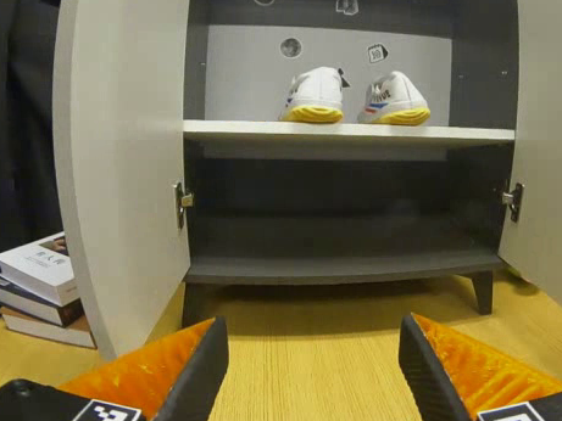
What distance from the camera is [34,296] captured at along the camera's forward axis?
52.0 cm

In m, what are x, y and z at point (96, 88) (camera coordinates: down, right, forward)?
(-0.097, -0.142, 0.258)

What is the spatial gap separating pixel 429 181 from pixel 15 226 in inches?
39.96

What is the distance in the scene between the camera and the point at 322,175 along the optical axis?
2.385ft

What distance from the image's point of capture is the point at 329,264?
1.881 feet

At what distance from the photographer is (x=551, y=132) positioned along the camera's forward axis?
0.390 meters

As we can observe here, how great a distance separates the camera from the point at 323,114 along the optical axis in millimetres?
447

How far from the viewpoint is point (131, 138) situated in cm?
33.8

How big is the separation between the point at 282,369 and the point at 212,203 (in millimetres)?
377

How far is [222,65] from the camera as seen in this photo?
64.9 cm

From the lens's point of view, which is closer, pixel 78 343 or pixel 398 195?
pixel 78 343

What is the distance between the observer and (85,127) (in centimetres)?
25.2

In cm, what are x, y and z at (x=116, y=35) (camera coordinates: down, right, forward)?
(-15.3, -14.0, 26.8)

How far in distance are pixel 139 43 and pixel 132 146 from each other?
0.111 meters

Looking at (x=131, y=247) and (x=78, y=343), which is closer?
(x=131, y=247)

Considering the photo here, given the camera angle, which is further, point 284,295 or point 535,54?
point 284,295

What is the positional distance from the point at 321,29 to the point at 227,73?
0.194 metres

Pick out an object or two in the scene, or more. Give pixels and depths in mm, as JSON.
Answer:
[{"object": "bench", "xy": [310, 416], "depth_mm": 424}]
